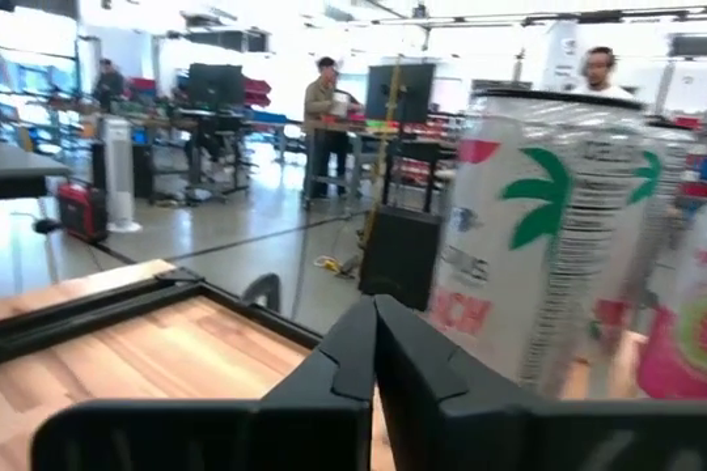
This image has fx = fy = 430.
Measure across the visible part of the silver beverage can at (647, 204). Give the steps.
Actual size ~ 14.8 cm
Edges: (602, 350), (673, 124)
Apparent size = sqrt((673 - 602)**2 + (350 - 124)**2) = 237 px
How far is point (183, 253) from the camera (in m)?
3.111
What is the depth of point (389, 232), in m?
2.518
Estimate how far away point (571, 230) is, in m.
0.133
